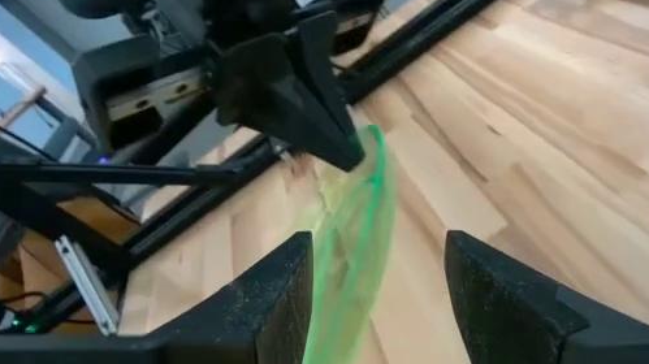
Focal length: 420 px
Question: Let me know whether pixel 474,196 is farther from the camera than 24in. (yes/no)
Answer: no

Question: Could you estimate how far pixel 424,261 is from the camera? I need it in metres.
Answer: Roughly 0.349m.

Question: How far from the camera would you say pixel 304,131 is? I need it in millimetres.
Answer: Roughly 215mm.

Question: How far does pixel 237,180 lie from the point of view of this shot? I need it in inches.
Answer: Maybe 23.9in.

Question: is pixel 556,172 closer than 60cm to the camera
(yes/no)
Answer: yes

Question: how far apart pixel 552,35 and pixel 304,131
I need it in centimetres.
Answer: They're about 36.3cm apart.

